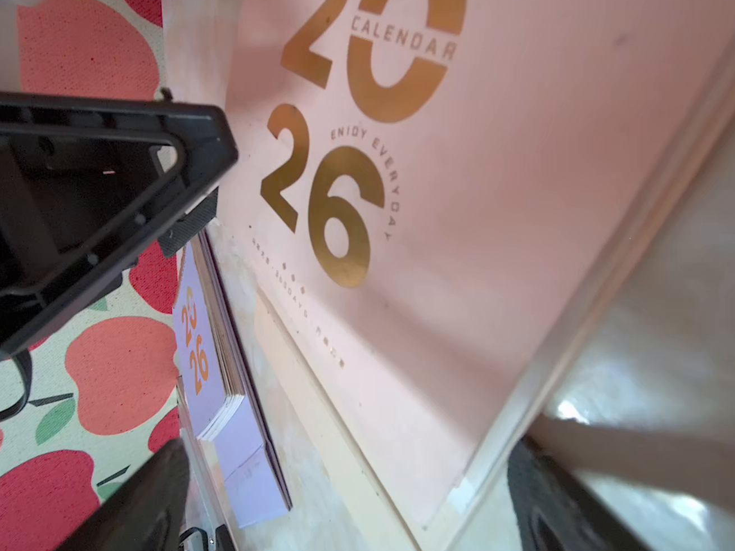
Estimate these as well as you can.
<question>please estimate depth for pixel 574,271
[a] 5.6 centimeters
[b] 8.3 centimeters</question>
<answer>b</answer>
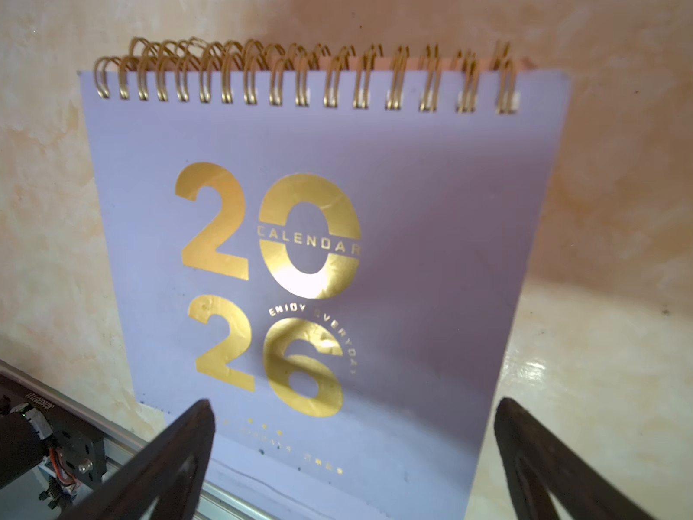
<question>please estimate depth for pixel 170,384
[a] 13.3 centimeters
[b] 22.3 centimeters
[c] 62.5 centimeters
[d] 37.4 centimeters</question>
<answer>a</answer>
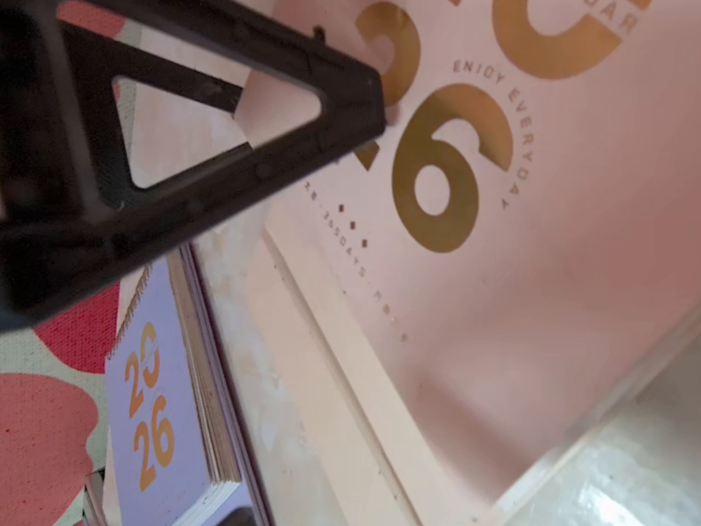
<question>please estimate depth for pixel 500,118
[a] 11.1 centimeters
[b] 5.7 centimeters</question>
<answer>a</answer>
